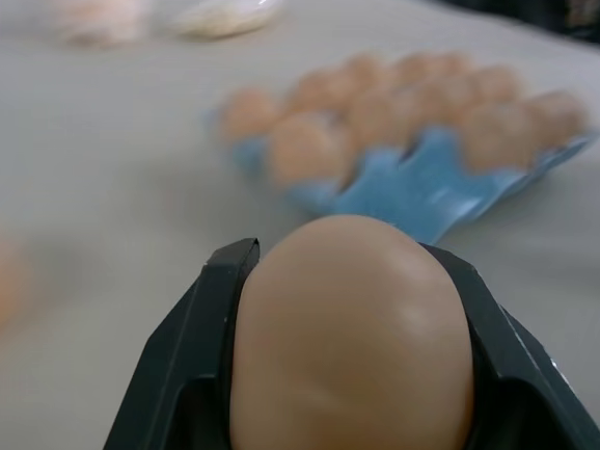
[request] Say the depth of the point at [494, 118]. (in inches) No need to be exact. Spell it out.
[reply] nine inches
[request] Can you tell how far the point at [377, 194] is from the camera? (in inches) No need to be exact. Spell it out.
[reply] eight inches
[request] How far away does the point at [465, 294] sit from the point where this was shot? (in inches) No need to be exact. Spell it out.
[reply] three inches
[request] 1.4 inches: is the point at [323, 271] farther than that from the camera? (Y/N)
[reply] Y
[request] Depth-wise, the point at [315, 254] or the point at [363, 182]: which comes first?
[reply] the point at [315, 254]
